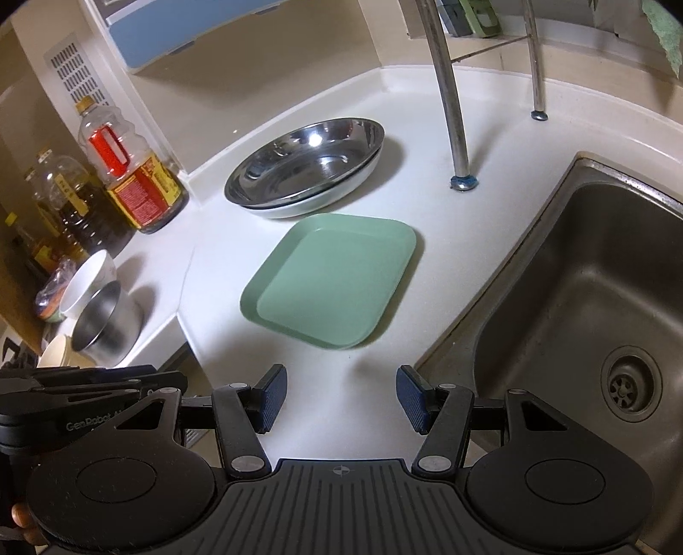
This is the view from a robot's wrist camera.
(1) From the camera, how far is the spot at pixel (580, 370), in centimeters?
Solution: 31.6 cm
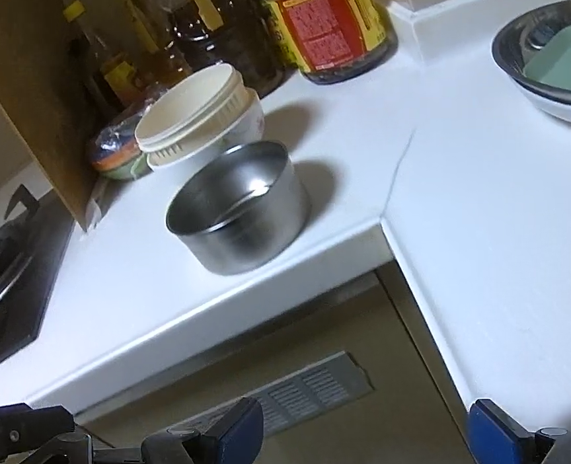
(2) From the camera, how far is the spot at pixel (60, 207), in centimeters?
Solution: 74.0 cm
